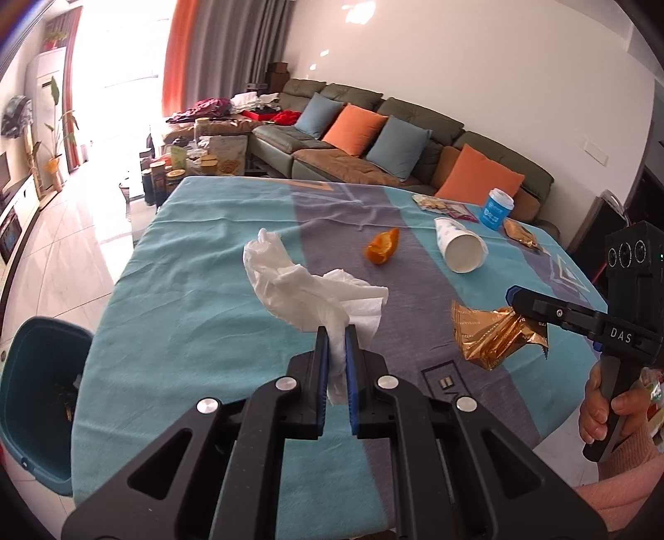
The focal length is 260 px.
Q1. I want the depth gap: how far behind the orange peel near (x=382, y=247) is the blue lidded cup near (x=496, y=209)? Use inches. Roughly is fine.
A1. 6 inches

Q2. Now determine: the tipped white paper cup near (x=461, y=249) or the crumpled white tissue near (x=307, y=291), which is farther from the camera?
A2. The tipped white paper cup

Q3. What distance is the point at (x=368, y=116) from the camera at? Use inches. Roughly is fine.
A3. 64 inches

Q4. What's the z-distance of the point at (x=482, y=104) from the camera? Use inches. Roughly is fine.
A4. 51 inches

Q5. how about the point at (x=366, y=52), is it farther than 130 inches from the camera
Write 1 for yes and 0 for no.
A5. 0

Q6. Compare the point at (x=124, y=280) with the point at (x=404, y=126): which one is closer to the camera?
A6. The point at (x=124, y=280)

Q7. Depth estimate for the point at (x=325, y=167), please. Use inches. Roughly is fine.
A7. 58 inches

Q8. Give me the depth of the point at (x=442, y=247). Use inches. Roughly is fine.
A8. 12 inches

